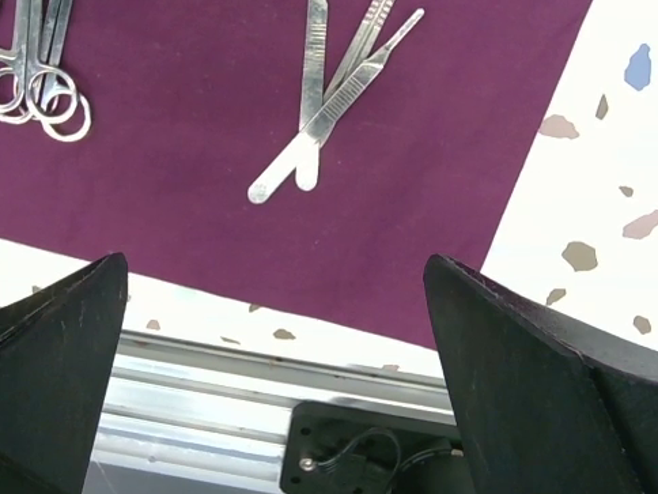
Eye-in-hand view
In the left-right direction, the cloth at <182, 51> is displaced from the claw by 4.6 cm left.
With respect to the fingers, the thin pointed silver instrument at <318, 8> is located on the right.
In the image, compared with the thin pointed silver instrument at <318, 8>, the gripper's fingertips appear lower.
